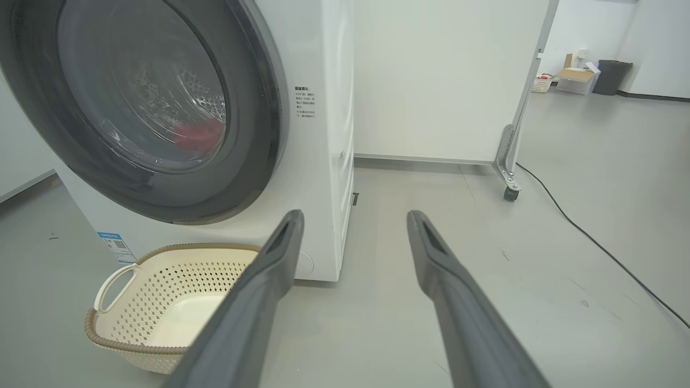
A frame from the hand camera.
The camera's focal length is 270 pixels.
Out of point (x=516, y=208) and point (x=601, y=114), which is closer in? Use a full sentence.
Depth-wise, of point (x=516, y=208) and point (x=601, y=114), the nearer is point (x=516, y=208).
Give me the range from the camera to point (x=563, y=103). Answer in cm. Use a full sentence.
The z-distance from the camera to point (x=563, y=103) is 202.1 centimeters.
Which is the far one, point (x=385, y=351) or point (x=289, y=131)? Use a full sentence.
Seen from the camera, of point (x=385, y=351) and point (x=289, y=131) the further one is point (x=385, y=351).
Point (x=595, y=141) is how far from the camera, in cm? Use a full sentence.
The image puts point (x=595, y=141) at a depth of 137.3 centimeters.
I want to know how far point (x=522, y=185) is from the camera. Answer in cm. Use a full sentence.
The estimated depth of point (x=522, y=185) from the camera is 101.9 centimeters.
